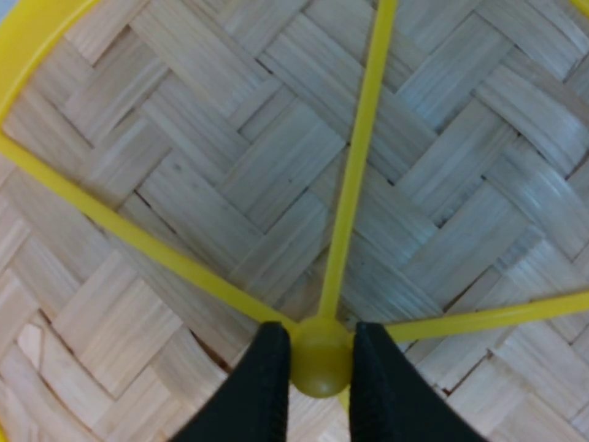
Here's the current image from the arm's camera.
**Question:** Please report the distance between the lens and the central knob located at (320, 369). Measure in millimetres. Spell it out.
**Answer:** one hundred ten millimetres

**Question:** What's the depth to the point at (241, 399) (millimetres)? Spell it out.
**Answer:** eighty-four millimetres

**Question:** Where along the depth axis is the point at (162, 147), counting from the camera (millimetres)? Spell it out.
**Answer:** one hundred twenty-eight millimetres

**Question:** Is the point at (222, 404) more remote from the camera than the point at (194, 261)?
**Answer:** no

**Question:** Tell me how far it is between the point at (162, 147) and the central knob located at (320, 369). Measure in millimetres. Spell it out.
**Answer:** sixty-one millimetres

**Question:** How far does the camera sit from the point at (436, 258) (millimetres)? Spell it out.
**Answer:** one hundred twenty-three millimetres

